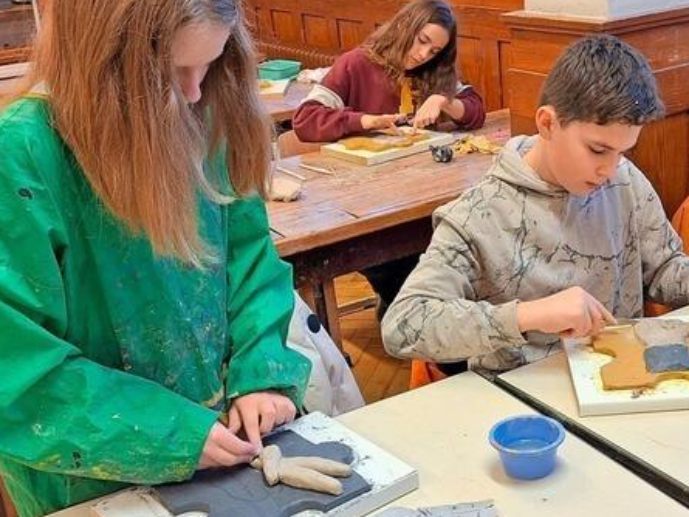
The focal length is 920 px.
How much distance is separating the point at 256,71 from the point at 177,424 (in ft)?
1.55

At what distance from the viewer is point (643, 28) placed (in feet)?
7.08

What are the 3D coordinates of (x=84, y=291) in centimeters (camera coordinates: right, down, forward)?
(-32, 4, 112)

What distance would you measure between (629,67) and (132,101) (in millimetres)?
876

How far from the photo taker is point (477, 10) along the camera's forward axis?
3486mm

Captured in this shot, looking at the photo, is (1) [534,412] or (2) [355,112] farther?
(2) [355,112]

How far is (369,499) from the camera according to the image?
111 cm

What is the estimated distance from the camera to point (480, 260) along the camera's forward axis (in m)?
1.65

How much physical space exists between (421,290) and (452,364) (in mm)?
319

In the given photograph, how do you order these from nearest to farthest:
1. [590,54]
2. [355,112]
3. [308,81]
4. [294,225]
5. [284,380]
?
1. [284,380]
2. [590,54]
3. [294,225]
4. [355,112]
5. [308,81]

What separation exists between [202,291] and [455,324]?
0.45 m

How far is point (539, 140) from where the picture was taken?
1.67 meters

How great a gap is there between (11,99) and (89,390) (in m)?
0.36

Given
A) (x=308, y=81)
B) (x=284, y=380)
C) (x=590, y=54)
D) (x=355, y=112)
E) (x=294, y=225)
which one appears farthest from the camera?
(x=308, y=81)

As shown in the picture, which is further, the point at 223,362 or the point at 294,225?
the point at 294,225

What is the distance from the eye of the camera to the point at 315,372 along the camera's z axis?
183cm

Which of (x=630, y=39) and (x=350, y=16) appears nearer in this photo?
(x=630, y=39)

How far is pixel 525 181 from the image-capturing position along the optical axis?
5.41ft

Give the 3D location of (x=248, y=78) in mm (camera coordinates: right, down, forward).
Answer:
(-127, -238, 1215)

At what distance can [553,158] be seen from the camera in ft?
5.32

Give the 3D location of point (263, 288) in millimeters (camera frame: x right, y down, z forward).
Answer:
(-118, 44, 1345)

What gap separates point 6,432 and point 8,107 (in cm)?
38

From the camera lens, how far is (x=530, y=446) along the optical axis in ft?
3.91
